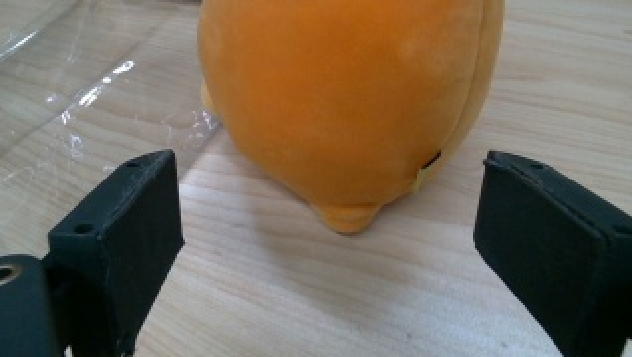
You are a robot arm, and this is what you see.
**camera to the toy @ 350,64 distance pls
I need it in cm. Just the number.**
12.8

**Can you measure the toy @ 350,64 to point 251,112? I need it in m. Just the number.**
0.043

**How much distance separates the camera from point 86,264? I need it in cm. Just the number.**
6.5

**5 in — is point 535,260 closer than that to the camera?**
yes

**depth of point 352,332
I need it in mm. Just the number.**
169

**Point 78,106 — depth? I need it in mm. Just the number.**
259

